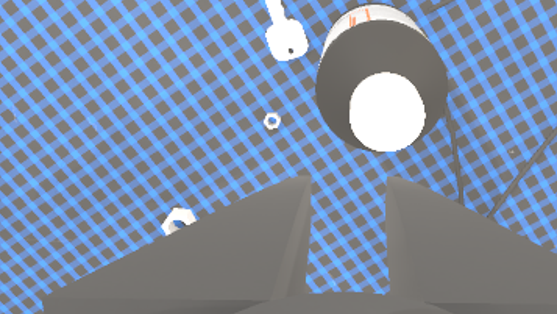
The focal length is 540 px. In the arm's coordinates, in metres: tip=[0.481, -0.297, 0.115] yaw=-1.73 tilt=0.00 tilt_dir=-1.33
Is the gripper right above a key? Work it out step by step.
Key: at (283, 28)
Where the gripper would land: (349, 100)
Error right in the image ≈ -0.042 m
Error up in the image ≈ 0.014 m
Image right, in the arm's axes = (cos(yaw), sin(yaw)) = (cos(-1.73), sin(-1.73)) = (-0.159, -0.987)
Image up, in the arm's axes = (-sin(yaw), cos(yaw)) = (0.987, -0.159)
Move = error right * image right + error up * image up = -0.042 * (-0.159, -0.987) + 0.014 * (0.987, -0.159) = (0.020, 0.039) m
New position = tip + move = (0.481, -0.297) + (0.020, 0.039) = (0.501, -0.258) m
Distance to move = sqrt(0.020^2 + 0.039^2) = 0.044 m
Lined up (within 0.02 m)? 0.044 >= 0.02, so no
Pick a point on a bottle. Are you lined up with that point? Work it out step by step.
Bottle: at (379, 72)
Where the gripper would land: (349, 100)
Error right in the image ≈ 0.012 m
Error up in the image ≈ 0.013 m
Image right, in the arm's axes = (cos(yaw), sin(yaw)) = (cos(-1.73), sin(-1.73)) = (-0.159, -0.987)
Image up, in the arm's axes = (-sin(yaw), cos(yaw)) = (0.987, -0.159)
Move = error right * image right + error up * image up = 0.012 * (-0.159, -0.987) + 0.013 * (0.987, -0.159) = (0.011, -0.014) m
New position = tip + move = (0.481, -0.297) + (0.011, -0.014) = (0.492, -0.311) m
Distance to move = sqrt(0.011^2 + (-0.014)^2) = 0.018 m
Lined up (within 0.02 m)? 0.018 < 0.02, so yes
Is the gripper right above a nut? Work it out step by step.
Nut: at (275, 116)
Where the gripper would land: (349, 100)
Error right in the image ≈ -0.049 m
Error up in the image ≈ -0.043 m
Image right, in the arm's axes = (cos(yaw), sin(yaw)) = (cos(-1.73), sin(-1.73)) = (-0.159, -0.987)
Image up, in the arm's axes = (-sin(yaw), cos(yaw)) = (0.987, -0.159)
Move = error right * image right + error up * image up = -0.049 * (-0.159, -0.987) + (-0.043) * (0.987, -0.159) = (-0.035, 0.055) m
New position = tip + move = (0.481, -0.297) + (-0.035, 0.055) = (0.446, -0.242) m
Distance to move = sqrt((-0.035)^2 + 0.055^2) = 0.065 m
Lined up (within 0.02 m)? 0.065 >= 0.02, so no
